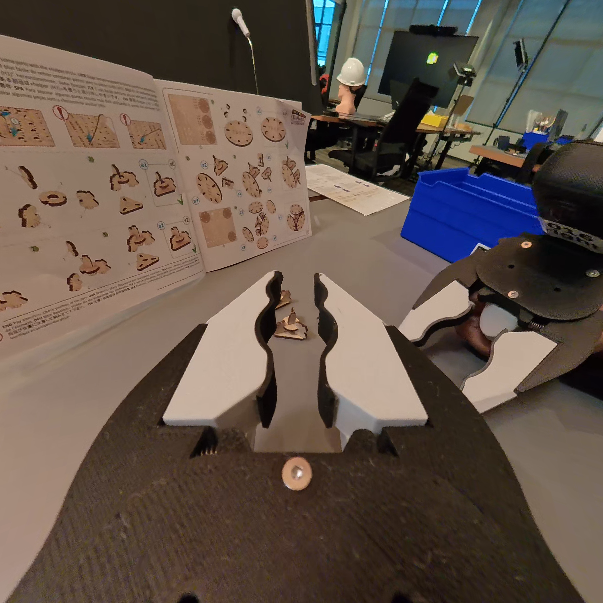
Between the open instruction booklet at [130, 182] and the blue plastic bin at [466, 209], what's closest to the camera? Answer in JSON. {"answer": "open instruction booklet"}
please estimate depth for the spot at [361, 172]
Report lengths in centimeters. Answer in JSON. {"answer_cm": 213.8}
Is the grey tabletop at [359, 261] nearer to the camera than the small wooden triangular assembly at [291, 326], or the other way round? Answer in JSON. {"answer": "small wooden triangular assembly"}
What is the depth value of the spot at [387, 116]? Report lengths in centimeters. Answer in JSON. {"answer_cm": 291.5}
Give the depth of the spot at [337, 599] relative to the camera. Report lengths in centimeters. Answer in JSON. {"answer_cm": 3.7}
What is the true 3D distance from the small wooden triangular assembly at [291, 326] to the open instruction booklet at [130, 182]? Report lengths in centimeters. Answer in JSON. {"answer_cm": 17.5}
